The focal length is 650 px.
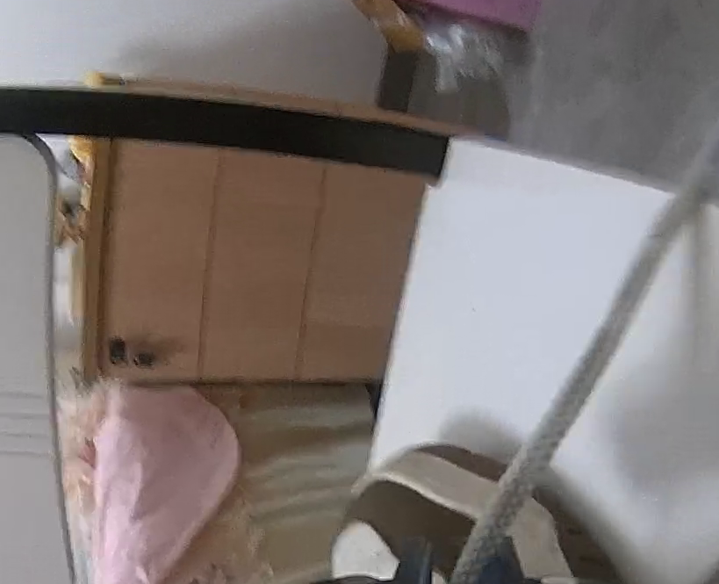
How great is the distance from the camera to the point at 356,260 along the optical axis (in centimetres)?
93.0

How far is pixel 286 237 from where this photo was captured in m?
0.889

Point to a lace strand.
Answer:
(559, 413)

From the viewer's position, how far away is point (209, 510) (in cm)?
78.1

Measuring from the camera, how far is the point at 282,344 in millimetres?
930

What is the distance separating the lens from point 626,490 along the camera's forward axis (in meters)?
0.169

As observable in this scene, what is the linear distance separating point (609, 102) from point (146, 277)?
25.01 inches

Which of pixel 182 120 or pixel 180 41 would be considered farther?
pixel 180 41

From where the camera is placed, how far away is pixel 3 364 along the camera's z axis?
11.95 inches

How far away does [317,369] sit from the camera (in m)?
0.958

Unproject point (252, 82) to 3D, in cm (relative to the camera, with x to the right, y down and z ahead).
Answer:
(-21.6, -41.3, 123.3)

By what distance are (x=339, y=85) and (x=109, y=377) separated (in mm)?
741

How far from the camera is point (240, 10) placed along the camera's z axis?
3.893 feet

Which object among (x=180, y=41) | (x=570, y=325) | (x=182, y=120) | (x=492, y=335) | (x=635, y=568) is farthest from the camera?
(x=180, y=41)

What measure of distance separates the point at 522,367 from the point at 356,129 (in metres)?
0.141

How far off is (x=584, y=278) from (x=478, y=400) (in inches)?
3.05

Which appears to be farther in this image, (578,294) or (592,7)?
(592,7)

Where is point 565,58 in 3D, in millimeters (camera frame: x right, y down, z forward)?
(279, -342, 864)
